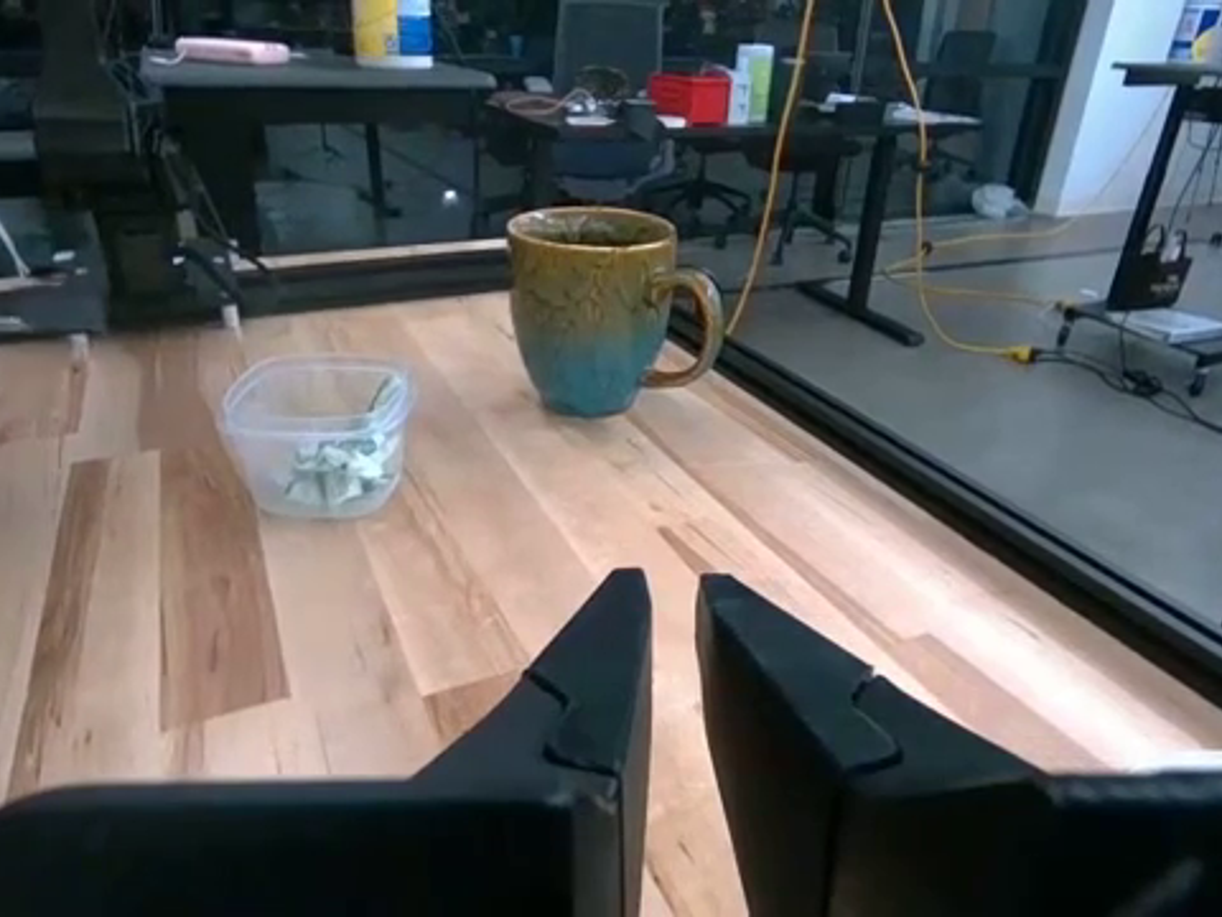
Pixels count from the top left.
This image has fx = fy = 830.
**Question:** What would you say the width of the cup seen at <599, 276> is, in millimetres? Just the number.
**Answer:** 122

**Question:** i need the depth for the cup seen at <599, 276>
I need it in millimetres. Just the number.
**Answer:** 460

